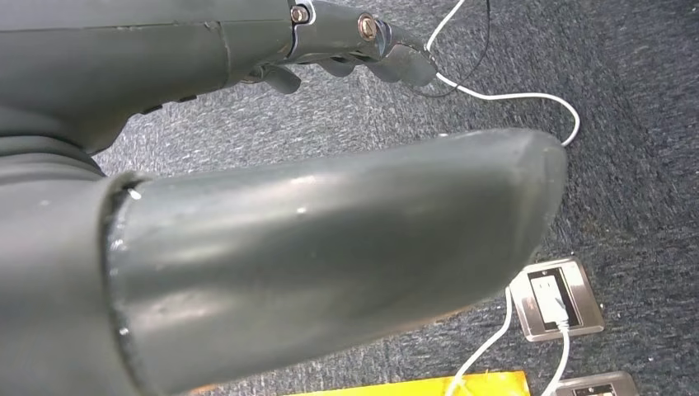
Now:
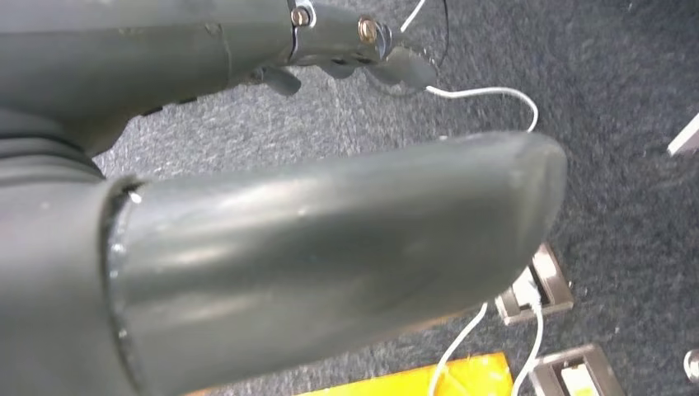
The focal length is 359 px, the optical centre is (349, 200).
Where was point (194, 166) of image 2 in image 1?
[221, 155]
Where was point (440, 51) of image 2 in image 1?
[478, 51]
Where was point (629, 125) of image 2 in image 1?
[681, 141]
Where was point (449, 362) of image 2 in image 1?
[466, 375]
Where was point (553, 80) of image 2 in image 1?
[599, 87]
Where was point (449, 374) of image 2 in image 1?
[465, 387]
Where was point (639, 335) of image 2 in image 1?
[675, 368]
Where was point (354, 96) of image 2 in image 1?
[385, 94]
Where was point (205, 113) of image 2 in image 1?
[235, 103]
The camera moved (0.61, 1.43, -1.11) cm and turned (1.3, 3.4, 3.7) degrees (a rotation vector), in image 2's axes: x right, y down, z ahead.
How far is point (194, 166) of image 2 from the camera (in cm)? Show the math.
Same point in image 1: (221, 155)
Lens distortion: small
Without the rotation = (221, 155) rotated by (-1.3, -3.4, -3.7) degrees = (194, 172)
Shift in y = 172 - 166 = 6 px, too small to triangulate
Depth by eye: about 76.8 cm
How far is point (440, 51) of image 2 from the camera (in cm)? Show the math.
Same point in image 1: (478, 51)
Lens distortion: small
Without the rotation = (478, 51) rotated by (-1.3, -3.4, -3.7) degrees = (444, 56)
Shift in y = 56 - 51 = 5 px, too small to triangulate
Depth by eye: about 70.1 cm
